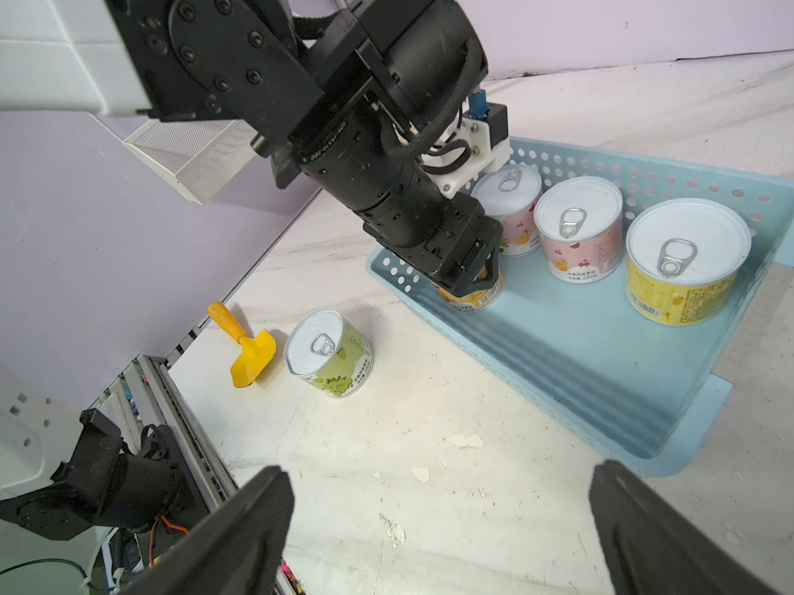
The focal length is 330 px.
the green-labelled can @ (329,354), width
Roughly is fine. About 94 mm across.
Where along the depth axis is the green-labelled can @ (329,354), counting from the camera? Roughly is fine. It's 337 mm away.
